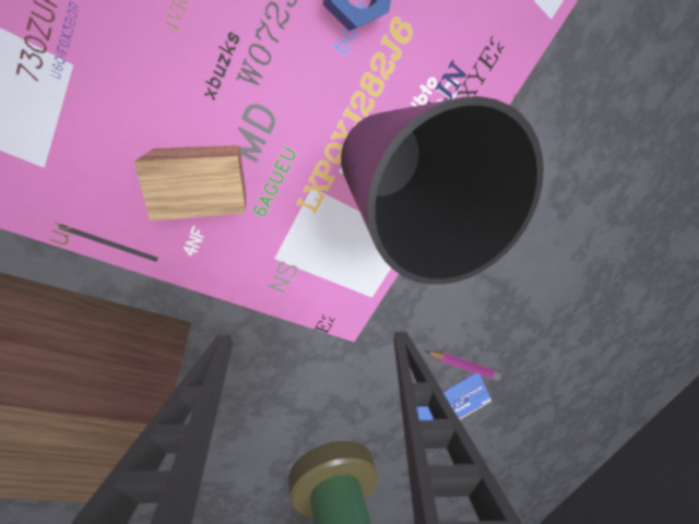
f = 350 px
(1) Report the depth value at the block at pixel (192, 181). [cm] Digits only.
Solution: 17.4
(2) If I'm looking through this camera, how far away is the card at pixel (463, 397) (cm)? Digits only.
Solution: 36.6
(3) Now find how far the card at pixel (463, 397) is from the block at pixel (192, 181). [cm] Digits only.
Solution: 32.9
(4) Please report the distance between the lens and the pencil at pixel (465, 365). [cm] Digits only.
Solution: 33.1
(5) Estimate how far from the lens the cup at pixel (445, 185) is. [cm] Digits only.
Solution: 20.8
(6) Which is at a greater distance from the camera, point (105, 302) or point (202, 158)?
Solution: point (105, 302)
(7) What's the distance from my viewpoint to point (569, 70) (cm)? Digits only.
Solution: 23.8
